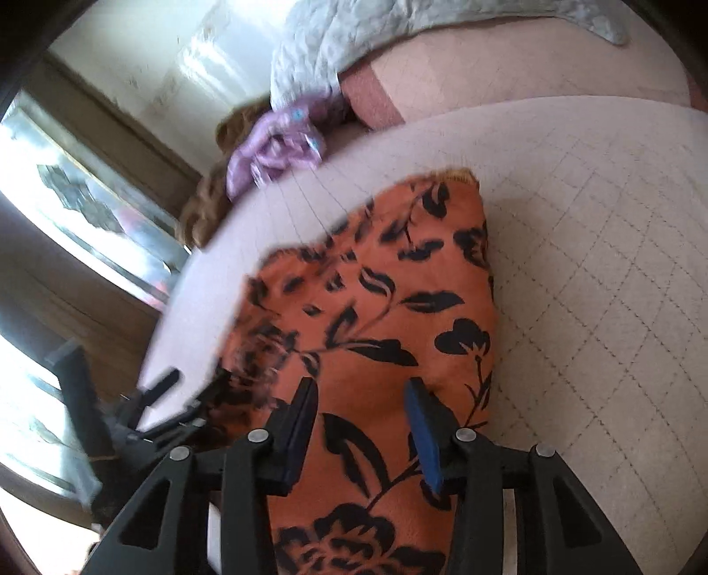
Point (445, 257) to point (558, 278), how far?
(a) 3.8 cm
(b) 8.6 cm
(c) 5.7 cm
b
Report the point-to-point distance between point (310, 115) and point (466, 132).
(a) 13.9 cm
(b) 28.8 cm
b
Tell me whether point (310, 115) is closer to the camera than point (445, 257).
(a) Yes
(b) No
b
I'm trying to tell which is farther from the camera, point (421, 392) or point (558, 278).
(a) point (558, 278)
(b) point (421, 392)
a
